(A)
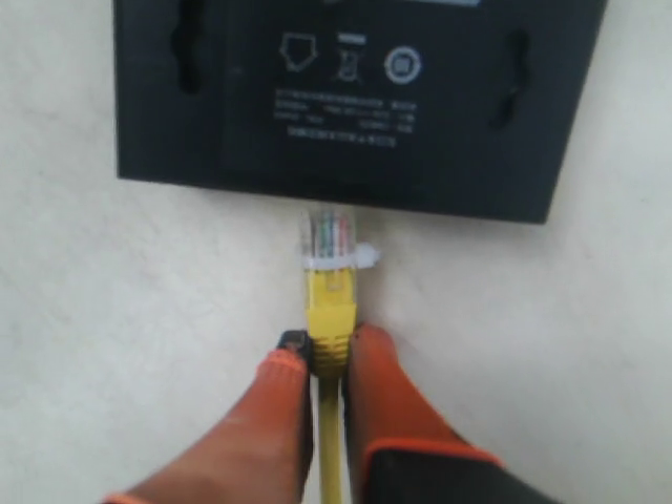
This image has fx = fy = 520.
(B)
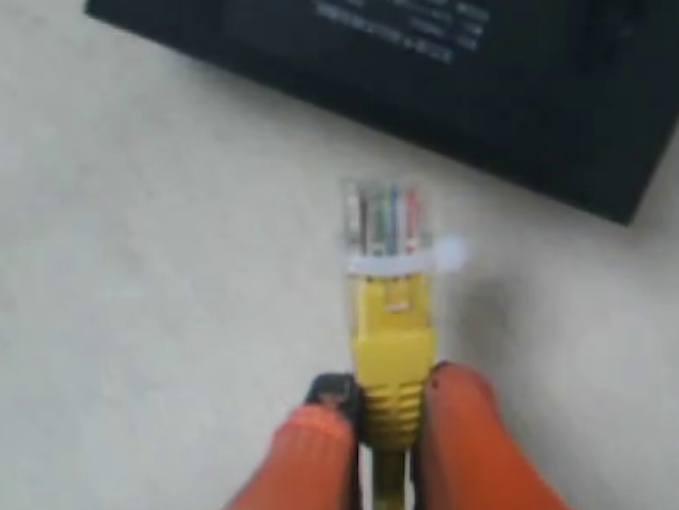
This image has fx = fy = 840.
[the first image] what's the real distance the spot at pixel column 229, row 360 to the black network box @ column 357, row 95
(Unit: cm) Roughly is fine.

8

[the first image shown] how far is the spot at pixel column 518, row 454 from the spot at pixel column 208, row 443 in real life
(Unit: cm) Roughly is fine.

10

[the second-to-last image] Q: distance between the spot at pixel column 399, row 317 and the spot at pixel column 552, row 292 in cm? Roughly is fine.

4

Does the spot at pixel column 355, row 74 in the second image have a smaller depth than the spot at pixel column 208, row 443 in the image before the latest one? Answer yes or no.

No

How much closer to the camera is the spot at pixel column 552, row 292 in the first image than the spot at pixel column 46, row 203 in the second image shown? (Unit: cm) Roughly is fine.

3

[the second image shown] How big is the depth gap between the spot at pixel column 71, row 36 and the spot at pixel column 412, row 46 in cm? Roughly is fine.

4

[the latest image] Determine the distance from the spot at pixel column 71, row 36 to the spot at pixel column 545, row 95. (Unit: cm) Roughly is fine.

8

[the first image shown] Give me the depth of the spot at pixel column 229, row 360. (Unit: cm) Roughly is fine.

14

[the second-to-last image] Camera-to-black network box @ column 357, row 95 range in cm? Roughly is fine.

9

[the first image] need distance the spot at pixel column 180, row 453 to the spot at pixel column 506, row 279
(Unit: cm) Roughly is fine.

10

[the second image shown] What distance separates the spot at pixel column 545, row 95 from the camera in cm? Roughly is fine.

11

